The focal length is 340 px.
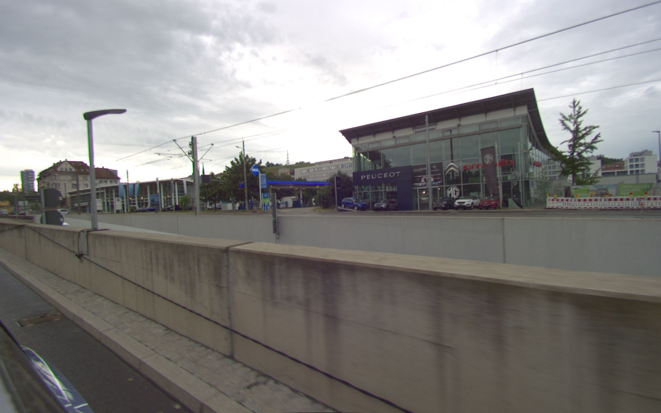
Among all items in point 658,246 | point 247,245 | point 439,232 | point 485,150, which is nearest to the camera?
point 658,246

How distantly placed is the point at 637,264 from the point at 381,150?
4165 cm

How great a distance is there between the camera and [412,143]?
46561 millimetres

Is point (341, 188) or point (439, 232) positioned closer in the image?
point (439, 232)

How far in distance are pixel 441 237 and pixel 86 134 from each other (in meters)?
9.89

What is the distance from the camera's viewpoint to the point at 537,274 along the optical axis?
9579 mm

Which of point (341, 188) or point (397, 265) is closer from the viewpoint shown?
point (397, 265)

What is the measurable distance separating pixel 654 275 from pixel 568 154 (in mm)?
40232

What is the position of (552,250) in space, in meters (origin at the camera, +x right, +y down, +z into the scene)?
(6.18, 1.20, 9.34)

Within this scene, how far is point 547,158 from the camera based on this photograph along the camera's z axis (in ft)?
168

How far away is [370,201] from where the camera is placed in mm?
50499

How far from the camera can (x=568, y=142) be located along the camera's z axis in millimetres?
41252

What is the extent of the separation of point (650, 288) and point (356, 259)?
27.8 ft

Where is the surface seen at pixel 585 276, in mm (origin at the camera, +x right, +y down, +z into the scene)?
(6709, 1780, 8858)

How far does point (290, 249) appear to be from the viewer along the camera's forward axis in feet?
53.0

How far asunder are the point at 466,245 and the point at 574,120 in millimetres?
40326

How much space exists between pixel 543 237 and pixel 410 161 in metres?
37.8

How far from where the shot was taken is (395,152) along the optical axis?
47.8 meters

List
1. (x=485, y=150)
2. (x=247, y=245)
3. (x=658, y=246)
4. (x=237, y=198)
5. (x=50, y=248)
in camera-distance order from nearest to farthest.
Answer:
(x=50, y=248), (x=658, y=246), (x=247, y=245), (x=485, y=150), (x=237, y=198)

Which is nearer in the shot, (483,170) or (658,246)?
(658,246)

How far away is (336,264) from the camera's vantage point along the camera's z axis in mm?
14334

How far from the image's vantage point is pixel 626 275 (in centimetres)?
835

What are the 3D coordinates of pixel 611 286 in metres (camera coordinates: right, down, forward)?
(7.12, 1.96, 8.55)
